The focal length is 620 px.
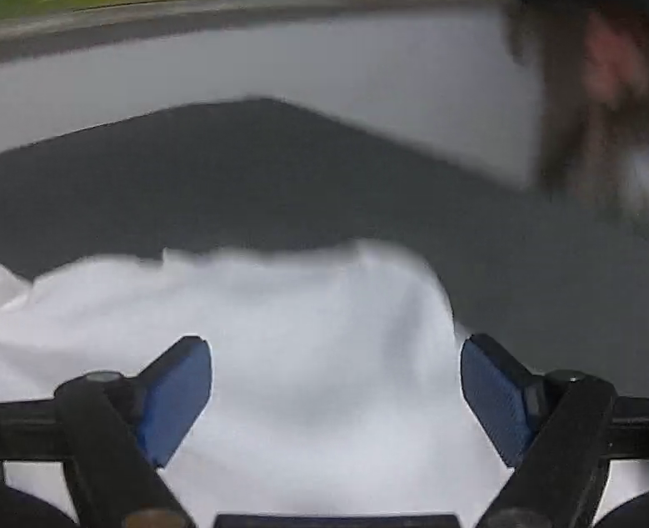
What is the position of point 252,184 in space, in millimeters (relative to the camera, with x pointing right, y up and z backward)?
(-75, 82, -635)

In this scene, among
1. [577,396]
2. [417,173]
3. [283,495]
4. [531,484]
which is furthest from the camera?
[417,173]

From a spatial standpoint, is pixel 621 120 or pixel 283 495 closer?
pixel 283 495

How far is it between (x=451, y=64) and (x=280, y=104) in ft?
1.840

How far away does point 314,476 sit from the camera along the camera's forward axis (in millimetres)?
273

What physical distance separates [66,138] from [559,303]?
612 millimetres

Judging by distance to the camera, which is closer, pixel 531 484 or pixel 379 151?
pixel 531 484

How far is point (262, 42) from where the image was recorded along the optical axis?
2.906 feet

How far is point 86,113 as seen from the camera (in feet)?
2.420

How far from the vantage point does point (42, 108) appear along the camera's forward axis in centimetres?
69.1

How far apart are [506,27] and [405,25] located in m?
0.389

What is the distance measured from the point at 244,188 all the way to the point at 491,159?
41.63 inches

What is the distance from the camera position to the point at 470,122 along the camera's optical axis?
1.389 metres

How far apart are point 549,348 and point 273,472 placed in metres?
0.241

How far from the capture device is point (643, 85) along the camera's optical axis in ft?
4.810

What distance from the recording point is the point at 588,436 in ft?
0.255

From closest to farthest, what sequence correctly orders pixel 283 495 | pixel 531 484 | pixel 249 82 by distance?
pixel 531 484
pixel 283 495
pixel 249 82

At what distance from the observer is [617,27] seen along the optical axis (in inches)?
46.42

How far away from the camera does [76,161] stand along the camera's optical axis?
0.677 meters

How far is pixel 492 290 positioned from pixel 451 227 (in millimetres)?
100

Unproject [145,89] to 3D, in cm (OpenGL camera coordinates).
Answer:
(-24.3, 23.1, -78.4)

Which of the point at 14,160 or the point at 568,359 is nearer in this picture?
the point at 568,359

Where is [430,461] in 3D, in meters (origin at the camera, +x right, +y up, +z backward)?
(0.049, -0.094, -0.279)
